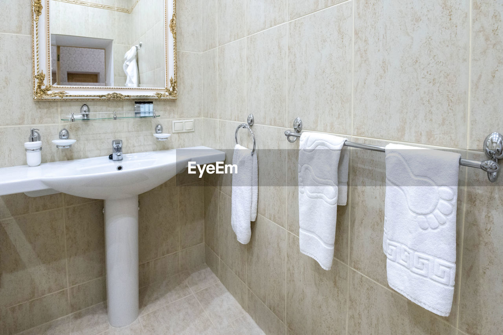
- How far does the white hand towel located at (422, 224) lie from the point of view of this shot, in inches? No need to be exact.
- 41 inches.
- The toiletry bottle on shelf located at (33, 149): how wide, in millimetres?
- 71 millimetres.
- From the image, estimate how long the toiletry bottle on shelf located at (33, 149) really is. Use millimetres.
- 162 millimetres.
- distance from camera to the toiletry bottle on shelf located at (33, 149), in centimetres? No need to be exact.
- 164 centimetres.
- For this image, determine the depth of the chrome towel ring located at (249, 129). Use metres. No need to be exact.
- 1.77 metres.
